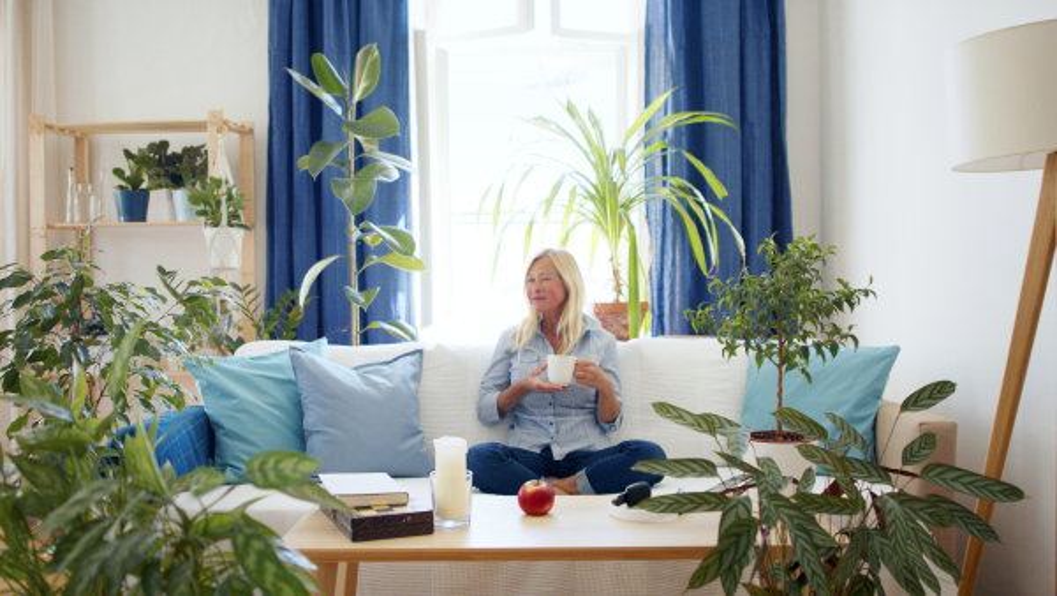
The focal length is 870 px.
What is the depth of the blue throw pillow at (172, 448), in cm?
225.4
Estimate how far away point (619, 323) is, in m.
3.09
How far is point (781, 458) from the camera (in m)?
1.64
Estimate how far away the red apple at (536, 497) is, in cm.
169.6
